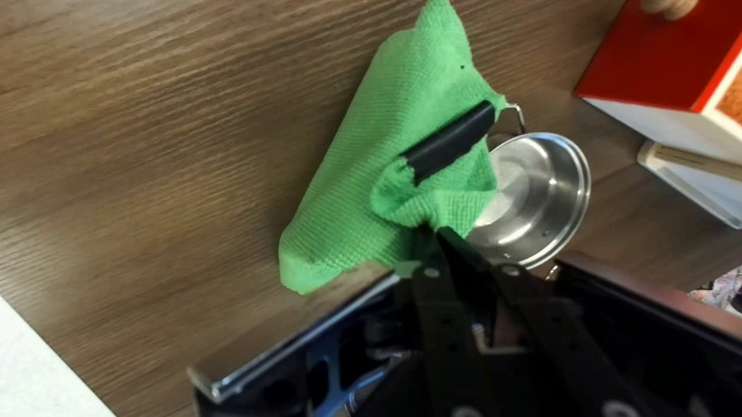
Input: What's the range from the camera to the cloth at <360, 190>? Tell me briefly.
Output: It's about 17.3 centimetres away.
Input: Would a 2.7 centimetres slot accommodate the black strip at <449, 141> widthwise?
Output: yes
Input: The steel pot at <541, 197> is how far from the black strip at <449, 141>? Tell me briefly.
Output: Roughly 16.2 centimetres.
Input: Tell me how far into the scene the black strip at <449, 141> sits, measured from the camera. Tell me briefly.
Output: About 16.7 centimetres from the camera.
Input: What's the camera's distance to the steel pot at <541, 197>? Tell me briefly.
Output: Looks like 30.0 centimetres.
